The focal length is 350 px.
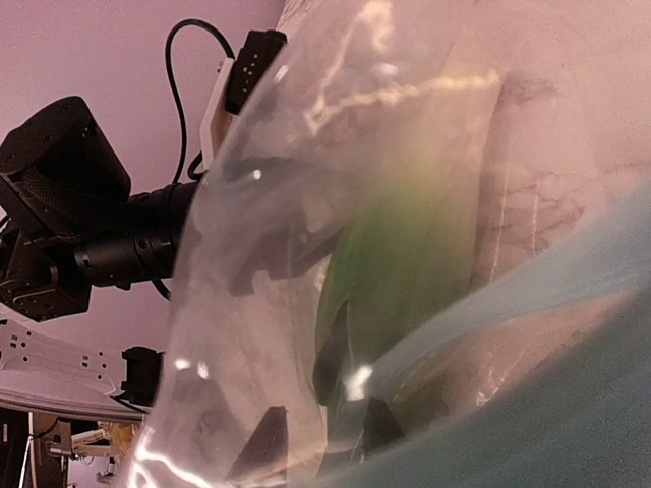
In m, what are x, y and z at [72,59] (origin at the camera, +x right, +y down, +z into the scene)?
(-0.459, -0.340, 0.483)

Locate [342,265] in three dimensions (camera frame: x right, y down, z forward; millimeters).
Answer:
(13, 13, 184)

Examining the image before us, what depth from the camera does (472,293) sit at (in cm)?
15.7

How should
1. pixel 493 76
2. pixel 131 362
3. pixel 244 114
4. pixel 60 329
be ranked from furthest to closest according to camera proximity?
pixel 60 329 > pixel 131 362 > pixel 244 114 > pixel 493 76

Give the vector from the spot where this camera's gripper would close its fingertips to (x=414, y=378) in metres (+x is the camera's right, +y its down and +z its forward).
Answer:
(0.044, 0.014, 0.060)

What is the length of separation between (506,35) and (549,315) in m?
0.16

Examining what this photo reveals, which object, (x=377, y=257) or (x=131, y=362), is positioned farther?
(x=131, y=362)

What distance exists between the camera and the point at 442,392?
0.482 ft

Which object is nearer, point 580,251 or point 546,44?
point 580,251

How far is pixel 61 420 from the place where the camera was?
2.180ft

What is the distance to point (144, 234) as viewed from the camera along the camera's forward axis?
183mm

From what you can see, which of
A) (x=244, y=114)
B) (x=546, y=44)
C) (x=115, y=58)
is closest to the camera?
(x=546, y=44)

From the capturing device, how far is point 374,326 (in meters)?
0.17

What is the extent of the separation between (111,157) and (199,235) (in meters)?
0.07

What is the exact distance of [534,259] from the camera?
14.0cm

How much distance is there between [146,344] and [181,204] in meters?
0.62

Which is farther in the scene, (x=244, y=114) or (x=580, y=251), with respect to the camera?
(x=244, y=114)

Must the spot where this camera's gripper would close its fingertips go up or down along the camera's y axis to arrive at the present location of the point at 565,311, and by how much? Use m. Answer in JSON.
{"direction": "up", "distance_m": 0.021}

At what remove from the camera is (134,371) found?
44.0 cm

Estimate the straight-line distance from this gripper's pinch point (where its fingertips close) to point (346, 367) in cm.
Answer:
7.1

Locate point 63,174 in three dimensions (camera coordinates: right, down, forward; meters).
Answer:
(-0.120, -0.032, 0.133)

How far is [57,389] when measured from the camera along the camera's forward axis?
588mm

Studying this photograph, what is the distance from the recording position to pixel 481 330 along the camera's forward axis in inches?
5.72

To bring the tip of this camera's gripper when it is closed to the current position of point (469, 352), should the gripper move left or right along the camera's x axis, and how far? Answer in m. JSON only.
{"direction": "right", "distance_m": 0.067}

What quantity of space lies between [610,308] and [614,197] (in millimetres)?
47

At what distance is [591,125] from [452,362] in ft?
0.43
